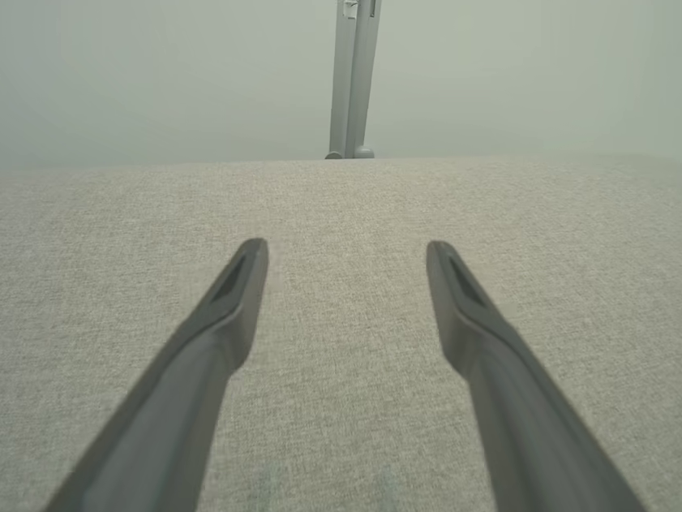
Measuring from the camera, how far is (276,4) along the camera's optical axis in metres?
0.56

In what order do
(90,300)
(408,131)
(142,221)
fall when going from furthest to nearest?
(408,131)
(142,221)
(90,300)

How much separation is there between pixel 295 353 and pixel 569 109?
0.86m

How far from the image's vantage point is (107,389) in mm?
179

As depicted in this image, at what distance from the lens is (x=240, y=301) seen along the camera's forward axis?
81 mm

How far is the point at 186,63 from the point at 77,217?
0.41m

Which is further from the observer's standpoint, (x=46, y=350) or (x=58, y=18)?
(x=58, y=18)

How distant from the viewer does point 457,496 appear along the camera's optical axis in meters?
0.16

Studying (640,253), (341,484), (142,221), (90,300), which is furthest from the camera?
(640,253)

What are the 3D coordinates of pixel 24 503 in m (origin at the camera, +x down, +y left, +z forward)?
(0.092, 0.117, 0.143)

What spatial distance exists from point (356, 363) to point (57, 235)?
21.9 cm

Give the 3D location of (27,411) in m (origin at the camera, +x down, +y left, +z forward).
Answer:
(0.068, 0.135, 0.168)

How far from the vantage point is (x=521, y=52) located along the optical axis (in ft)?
2.33

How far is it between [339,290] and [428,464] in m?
0.10

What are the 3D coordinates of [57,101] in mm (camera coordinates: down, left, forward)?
(-238, 435, 575)

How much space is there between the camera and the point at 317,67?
2.082ft

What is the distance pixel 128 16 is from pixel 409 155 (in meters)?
0.53

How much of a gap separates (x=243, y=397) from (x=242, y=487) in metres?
0.04

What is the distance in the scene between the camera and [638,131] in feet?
2.90

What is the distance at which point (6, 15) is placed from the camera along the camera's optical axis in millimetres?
492

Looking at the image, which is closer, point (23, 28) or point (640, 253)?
point (640, 253)

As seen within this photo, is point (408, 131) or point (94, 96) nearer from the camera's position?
point (94, 96)

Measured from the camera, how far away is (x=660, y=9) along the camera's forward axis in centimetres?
71.0
